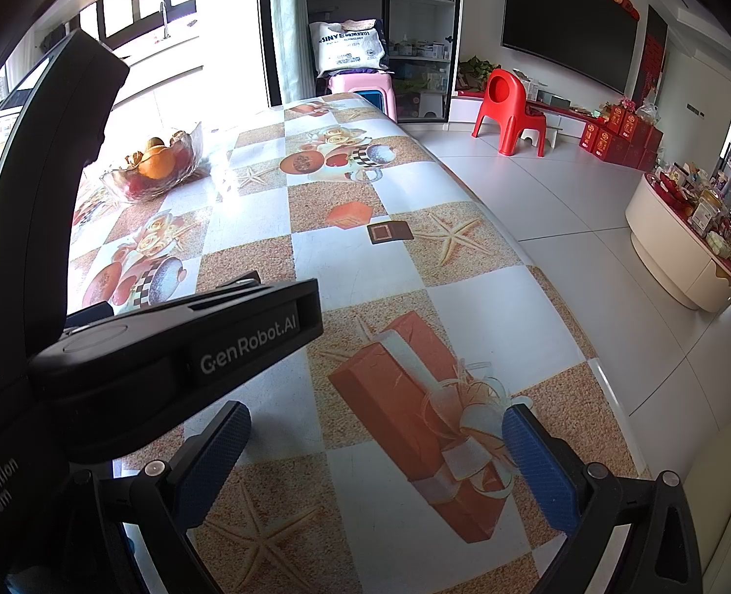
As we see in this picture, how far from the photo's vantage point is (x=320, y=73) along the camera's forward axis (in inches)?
46.31

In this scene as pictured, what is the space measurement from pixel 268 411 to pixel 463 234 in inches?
5.66

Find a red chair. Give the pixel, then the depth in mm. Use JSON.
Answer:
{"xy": [511, 114], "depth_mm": 1393}

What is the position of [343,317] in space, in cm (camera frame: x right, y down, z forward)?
(-1.0, 1.0, 14.2)

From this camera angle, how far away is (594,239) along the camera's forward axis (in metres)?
1.067

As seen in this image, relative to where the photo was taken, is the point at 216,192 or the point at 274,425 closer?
the point at 274,425

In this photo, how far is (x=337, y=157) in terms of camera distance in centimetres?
25.4

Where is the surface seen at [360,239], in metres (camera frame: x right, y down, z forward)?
(-0.003, -0.034, 0.177)

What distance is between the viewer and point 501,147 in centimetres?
156.5

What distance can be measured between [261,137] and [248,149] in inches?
1.53

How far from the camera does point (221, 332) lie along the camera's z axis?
6.3 centimetres

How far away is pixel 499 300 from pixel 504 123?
1864 mm

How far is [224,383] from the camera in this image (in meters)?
0.063

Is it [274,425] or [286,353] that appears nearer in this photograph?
[286,353]

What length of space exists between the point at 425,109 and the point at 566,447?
2.090 metres

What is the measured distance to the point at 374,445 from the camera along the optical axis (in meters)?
0.103

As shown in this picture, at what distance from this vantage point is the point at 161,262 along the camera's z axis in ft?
0.575

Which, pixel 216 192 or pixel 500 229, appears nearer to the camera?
pixel 500 229
